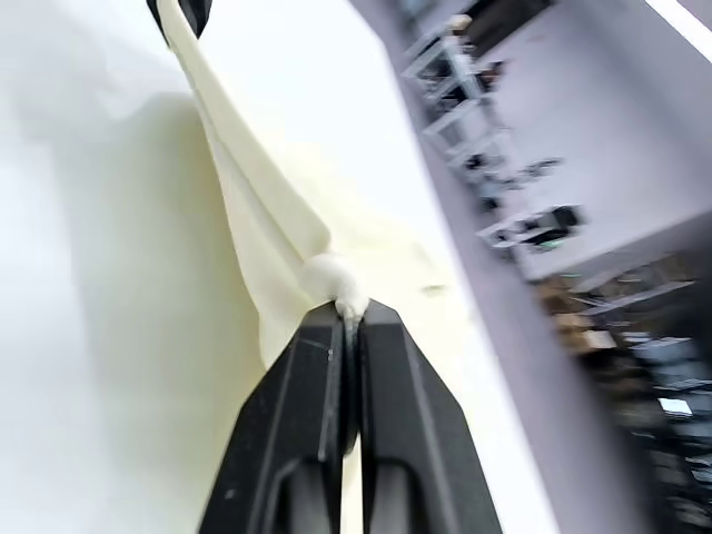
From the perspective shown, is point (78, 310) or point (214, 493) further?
point (78, 310)

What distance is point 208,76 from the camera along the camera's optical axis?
0.125 meters

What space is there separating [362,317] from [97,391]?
11.9cm

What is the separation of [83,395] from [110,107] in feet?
0.512

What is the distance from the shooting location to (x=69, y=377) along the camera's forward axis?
0.127 meters

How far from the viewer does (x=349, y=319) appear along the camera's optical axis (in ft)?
0.269

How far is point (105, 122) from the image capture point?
18.1cm

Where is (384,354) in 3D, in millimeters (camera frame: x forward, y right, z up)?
(68, 6, -14)

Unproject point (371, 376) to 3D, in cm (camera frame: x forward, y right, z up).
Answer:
(6.4, 0.3, -1.7)

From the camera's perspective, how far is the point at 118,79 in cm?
19.8

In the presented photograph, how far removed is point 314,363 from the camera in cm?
6.6

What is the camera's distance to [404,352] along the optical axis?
6.9cm

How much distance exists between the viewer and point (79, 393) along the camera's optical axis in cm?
12.7

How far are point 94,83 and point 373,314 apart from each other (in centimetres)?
21.6
